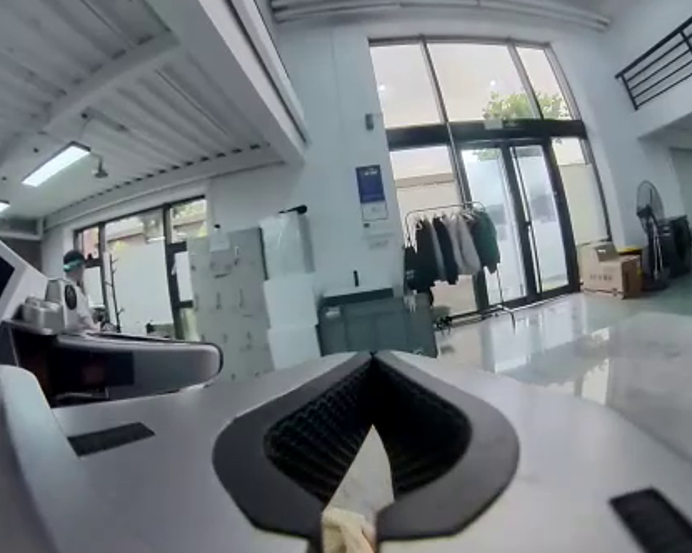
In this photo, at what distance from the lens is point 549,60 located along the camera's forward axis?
2.607 meters

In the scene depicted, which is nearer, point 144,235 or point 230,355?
point 230,355

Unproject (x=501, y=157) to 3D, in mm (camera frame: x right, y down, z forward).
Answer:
(2182, -1633, 2877)

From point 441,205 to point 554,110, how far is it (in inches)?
109.95

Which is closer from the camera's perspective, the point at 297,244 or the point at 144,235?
the point at 297,244

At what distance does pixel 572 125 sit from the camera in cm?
264.9

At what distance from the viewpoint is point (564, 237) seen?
2859 millimetres

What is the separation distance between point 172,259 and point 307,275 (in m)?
2.359

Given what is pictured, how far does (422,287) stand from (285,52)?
3.696 m

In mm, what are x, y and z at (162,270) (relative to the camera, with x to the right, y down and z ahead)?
(-2714, -4, 3386)

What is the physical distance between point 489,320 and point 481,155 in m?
2.255

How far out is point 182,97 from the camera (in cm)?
161.0

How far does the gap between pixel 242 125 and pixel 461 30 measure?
12.156ft

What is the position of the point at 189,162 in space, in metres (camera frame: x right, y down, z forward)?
(-2.064, -1.387, 2.805)

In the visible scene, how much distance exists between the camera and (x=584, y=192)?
2.793 meters

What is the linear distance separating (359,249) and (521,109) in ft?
11.042

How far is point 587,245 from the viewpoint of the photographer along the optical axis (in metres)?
2.571

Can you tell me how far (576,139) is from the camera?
272.0 cm

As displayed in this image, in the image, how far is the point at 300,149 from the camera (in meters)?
2.608

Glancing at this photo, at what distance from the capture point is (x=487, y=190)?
9.658 feet

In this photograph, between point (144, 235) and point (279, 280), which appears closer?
point (279, 280)
